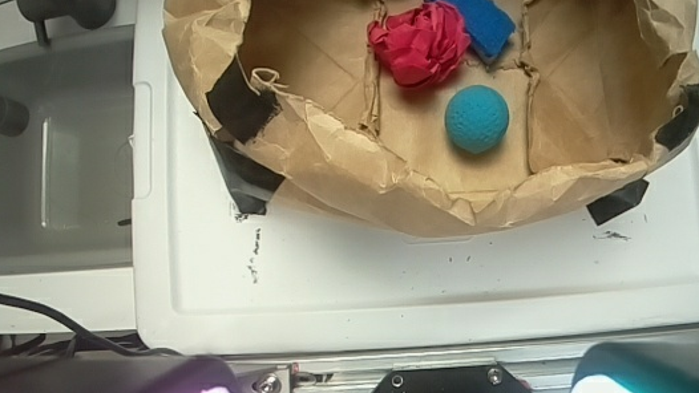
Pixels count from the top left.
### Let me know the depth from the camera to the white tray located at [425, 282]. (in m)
0.290

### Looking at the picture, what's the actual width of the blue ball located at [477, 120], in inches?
1.6

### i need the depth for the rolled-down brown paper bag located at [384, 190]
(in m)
0.174

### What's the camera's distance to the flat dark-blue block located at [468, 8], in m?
0.282

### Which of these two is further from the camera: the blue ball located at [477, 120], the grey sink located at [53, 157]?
grey sink

